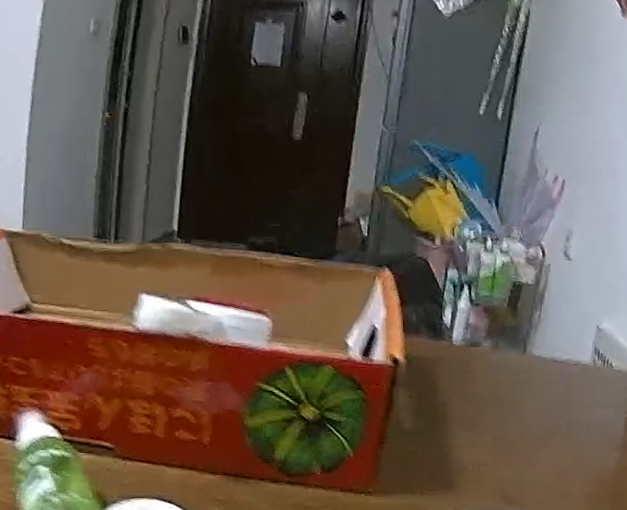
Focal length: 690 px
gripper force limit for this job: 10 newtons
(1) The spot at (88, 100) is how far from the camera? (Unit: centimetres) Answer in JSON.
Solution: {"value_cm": 328.5}
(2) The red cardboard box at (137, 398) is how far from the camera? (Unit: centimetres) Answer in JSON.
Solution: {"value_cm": 32.5}
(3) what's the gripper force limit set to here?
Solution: 10 newtons
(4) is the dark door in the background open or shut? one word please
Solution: shut
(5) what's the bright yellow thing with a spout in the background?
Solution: a watering can
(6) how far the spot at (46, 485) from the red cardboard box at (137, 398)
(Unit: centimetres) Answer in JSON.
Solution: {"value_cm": 8.5}
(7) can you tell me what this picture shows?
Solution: a red cardboard box with a green pumpkin picture sits on a wooden table next to a green bottle, with a dark door and a cluttered shelf of bottles and a yellow watering can behind.
